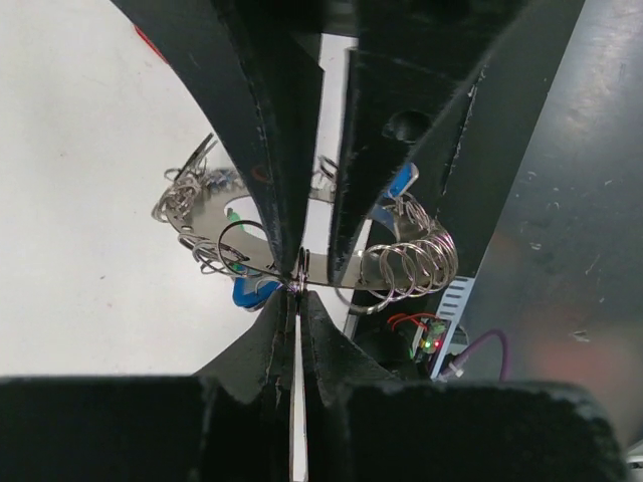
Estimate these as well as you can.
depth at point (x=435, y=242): 0.17 m
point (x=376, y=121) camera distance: 0.08 m
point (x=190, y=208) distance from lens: 0.16 m
